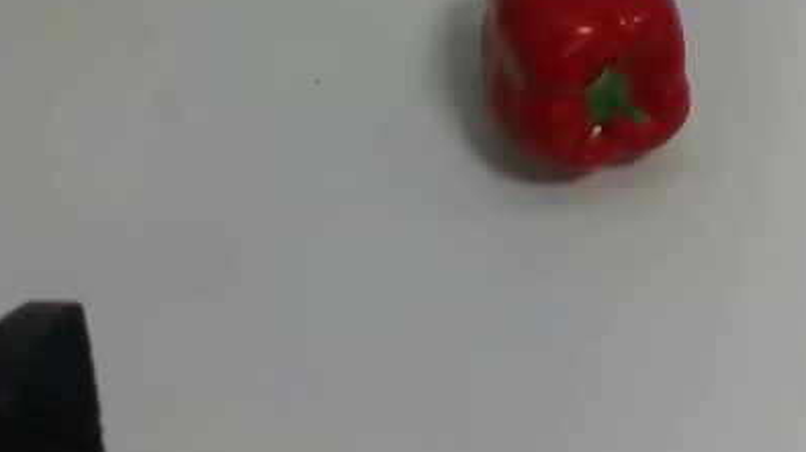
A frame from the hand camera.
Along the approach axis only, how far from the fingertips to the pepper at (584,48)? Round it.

30 centimetres

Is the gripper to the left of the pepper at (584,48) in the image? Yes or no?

yes

